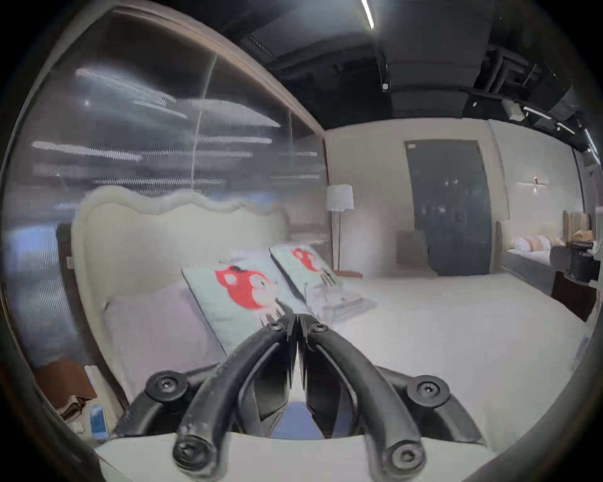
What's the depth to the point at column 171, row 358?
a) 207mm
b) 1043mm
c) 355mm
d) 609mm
c
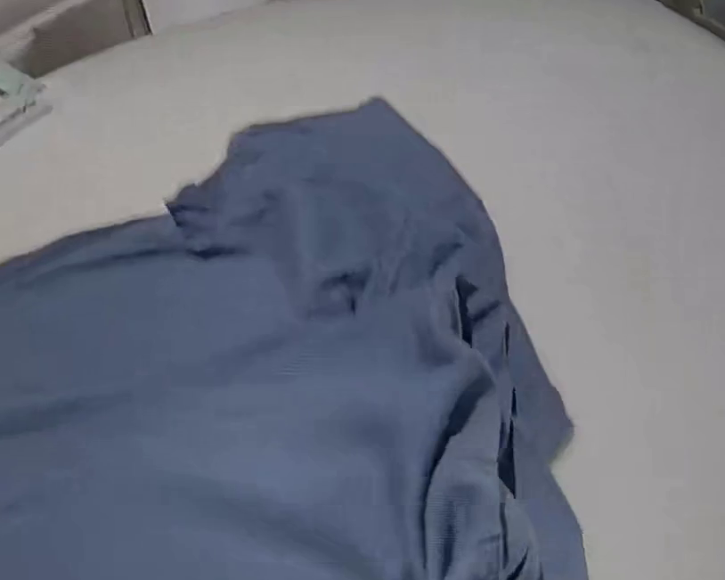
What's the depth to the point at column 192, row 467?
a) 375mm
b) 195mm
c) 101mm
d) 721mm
b
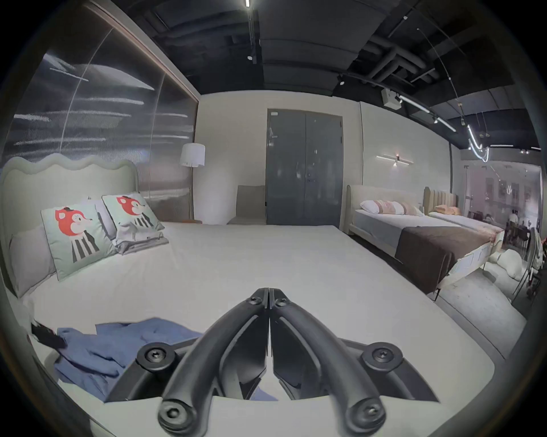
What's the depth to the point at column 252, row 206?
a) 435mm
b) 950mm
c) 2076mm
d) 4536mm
c
